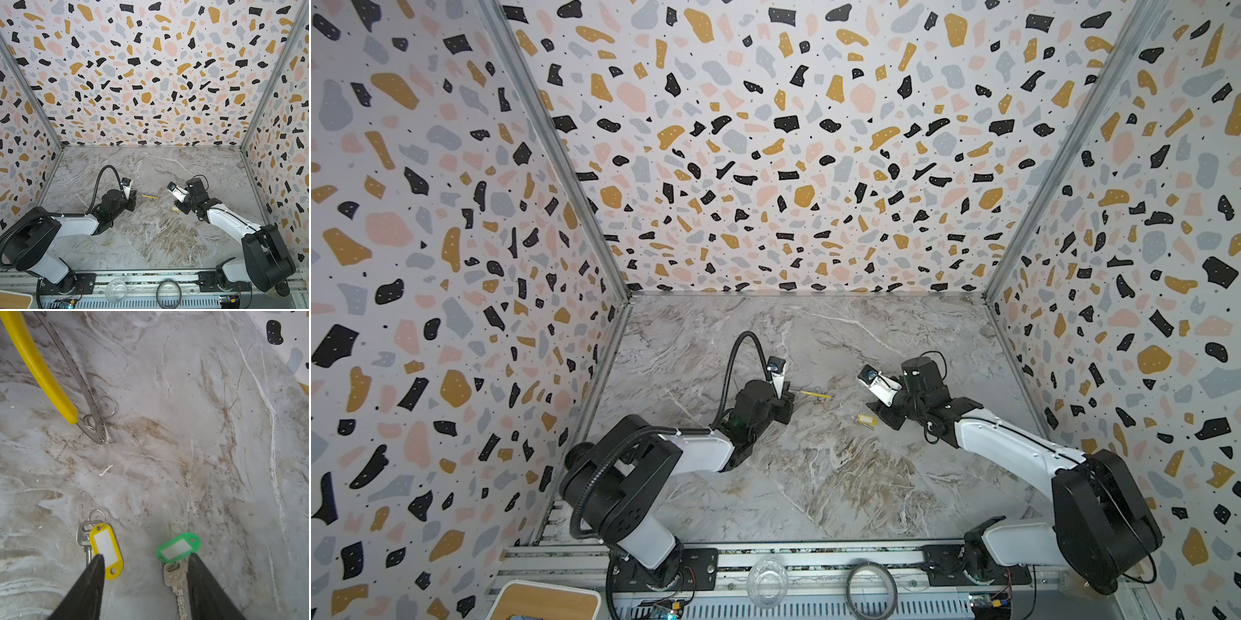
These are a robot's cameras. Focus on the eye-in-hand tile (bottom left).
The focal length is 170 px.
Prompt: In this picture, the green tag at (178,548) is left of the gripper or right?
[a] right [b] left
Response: a

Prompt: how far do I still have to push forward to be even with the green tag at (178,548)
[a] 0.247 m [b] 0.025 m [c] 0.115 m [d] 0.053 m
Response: d

